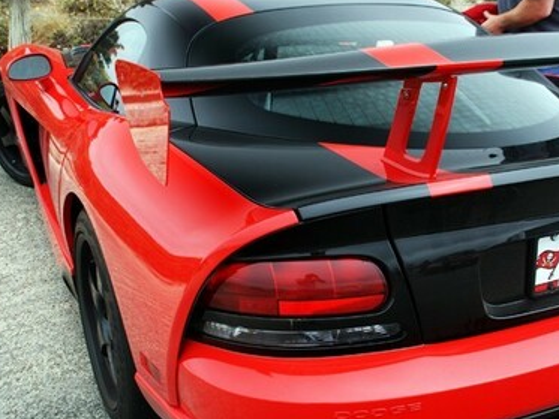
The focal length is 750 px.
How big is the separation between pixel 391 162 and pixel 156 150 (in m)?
0.57

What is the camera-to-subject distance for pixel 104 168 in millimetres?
2356

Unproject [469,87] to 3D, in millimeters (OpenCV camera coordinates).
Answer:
(597, -383, 2340)

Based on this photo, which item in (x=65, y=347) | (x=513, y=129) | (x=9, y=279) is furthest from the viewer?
(x=9, y=279)

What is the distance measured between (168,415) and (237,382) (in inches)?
12.9

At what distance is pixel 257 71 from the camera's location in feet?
5.22

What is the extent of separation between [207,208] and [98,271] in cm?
75

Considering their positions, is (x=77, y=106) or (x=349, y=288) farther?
(x=77, y=106)

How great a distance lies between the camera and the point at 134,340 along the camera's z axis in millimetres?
2043

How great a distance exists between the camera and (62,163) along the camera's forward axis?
2818mm

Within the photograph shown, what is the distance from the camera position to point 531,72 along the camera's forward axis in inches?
104

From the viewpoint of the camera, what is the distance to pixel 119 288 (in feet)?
6.94

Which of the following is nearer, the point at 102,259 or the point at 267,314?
the point at 267,314

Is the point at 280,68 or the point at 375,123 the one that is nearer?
the point at 280,68

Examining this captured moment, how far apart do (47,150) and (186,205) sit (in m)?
1.66

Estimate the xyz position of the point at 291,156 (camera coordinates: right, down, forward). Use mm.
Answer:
(32, -135, 1929)

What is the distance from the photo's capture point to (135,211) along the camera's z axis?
205 centimetres

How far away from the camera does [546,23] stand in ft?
12.7

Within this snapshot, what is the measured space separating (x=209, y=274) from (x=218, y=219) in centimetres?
13

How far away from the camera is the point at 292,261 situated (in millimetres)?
1645

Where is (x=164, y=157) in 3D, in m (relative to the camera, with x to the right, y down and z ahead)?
(-0.24, -0.11, 1.59)

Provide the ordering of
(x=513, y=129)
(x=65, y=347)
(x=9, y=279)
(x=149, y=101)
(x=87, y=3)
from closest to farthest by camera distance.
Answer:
(x=149, y=101), (x=513, y=129), (x=65, y=347), (x=9, y=279), (x=87, y=3)

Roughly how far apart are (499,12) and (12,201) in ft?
9.73
